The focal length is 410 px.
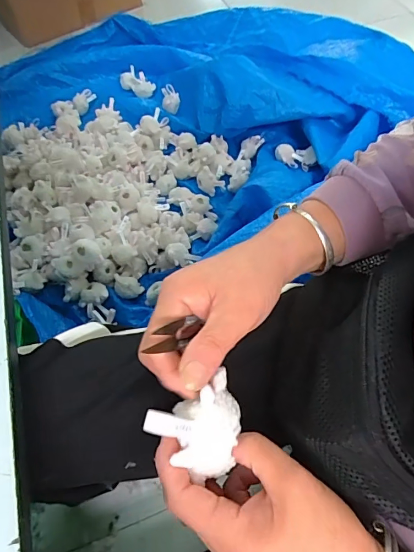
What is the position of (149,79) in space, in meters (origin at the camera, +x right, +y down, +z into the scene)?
(-0.176, -0.601, 1.270)

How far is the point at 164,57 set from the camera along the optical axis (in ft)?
4.128

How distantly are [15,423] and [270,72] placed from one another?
1.079 m

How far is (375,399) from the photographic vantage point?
0.246m

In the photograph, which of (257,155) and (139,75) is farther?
(139,75)

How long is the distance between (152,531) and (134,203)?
675 millimetres

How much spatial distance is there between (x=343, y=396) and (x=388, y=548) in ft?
0.288

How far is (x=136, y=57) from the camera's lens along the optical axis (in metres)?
1.251

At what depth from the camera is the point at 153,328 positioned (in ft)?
0.887

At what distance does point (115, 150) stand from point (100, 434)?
861 mm

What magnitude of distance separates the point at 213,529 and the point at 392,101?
1.101 meters

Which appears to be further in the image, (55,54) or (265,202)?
(55,54)

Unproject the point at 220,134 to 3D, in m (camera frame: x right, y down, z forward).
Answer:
(0.036, -0.372, 1.091)

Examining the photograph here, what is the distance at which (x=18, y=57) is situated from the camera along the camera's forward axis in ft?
4.319

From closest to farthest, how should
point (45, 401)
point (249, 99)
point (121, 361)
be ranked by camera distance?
1. point (45, 401)
2. point (121, 361)
3. point (249, 99)

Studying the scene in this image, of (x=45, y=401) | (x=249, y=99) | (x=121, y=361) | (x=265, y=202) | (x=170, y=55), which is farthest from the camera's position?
(x=170, y=55)

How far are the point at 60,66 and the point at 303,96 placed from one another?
2.395 feet

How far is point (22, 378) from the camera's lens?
0.987ft

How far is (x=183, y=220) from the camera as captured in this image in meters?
0.972

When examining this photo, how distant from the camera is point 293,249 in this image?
30.2 cm

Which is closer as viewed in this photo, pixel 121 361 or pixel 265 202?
pixel 121 361

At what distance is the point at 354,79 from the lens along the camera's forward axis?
3.429ft

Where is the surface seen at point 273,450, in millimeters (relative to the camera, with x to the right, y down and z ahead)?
(43, 111, 260)
